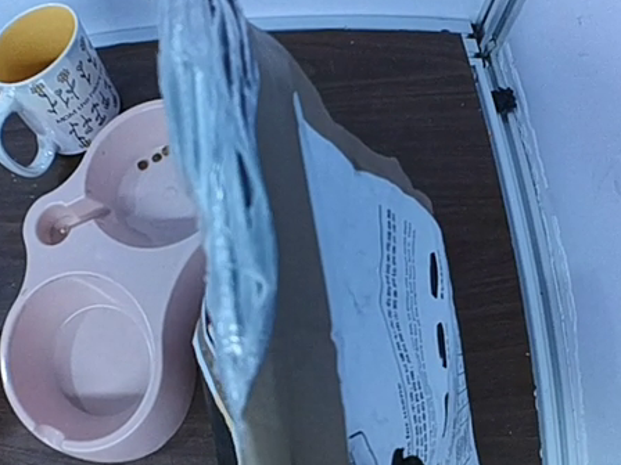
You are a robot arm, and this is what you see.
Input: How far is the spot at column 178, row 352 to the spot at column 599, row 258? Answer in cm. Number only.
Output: 34.9
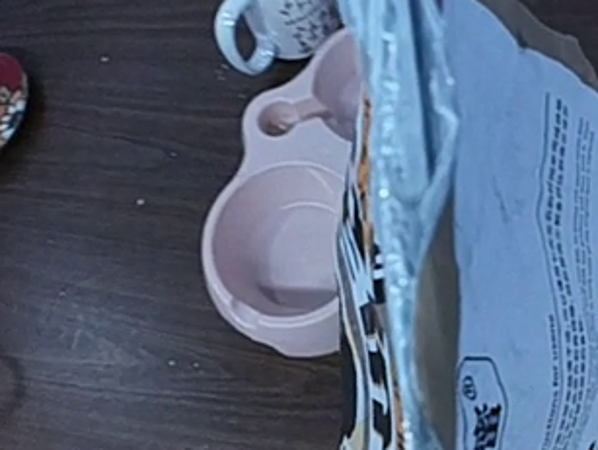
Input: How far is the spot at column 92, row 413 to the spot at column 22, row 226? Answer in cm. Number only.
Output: 20.1
